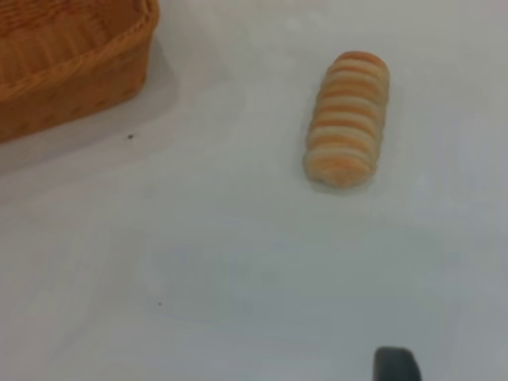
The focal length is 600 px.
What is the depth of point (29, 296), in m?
0.467
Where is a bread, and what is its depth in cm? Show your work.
Position in the image: (347, 118)
Endpoints: (313, 113), (384, 126)
Apparent span = √((384 - 313)² + (126 - 113)²) = 72 px
Actual span ≈ 6.2 cm
Distance = focal length · actual span / apparent span = 600 · 6.2 / 72 = 51.7 cm
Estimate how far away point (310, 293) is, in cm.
47.0
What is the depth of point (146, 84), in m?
0.582
